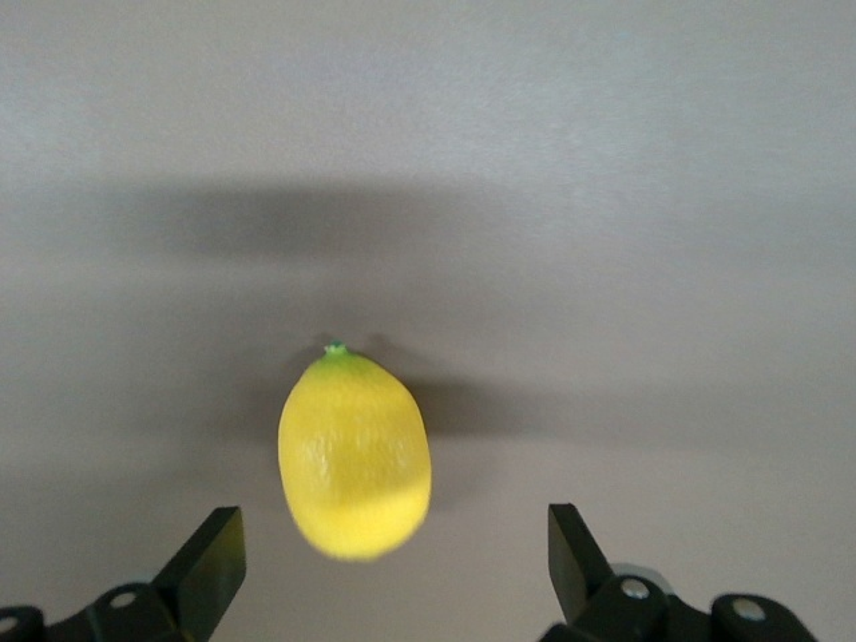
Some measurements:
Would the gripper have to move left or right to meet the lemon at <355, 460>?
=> left
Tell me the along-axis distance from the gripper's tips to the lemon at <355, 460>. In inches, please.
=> 1.1 in
